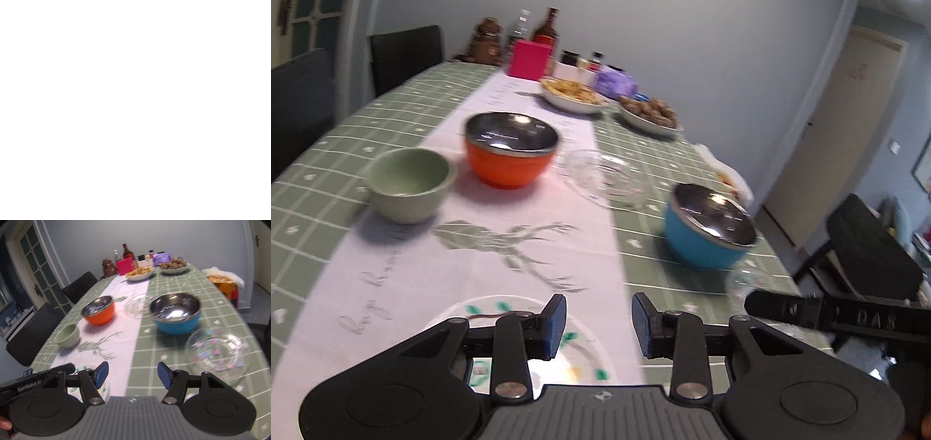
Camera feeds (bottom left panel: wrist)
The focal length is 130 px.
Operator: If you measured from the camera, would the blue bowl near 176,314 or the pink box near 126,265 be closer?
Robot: The blue bowl
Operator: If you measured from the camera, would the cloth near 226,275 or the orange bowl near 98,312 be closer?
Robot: The orange bowl
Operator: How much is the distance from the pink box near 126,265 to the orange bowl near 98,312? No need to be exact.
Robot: 682 mm
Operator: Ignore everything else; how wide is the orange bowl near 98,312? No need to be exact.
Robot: 108 mm
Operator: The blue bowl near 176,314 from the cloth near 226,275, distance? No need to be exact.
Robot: 866 mm
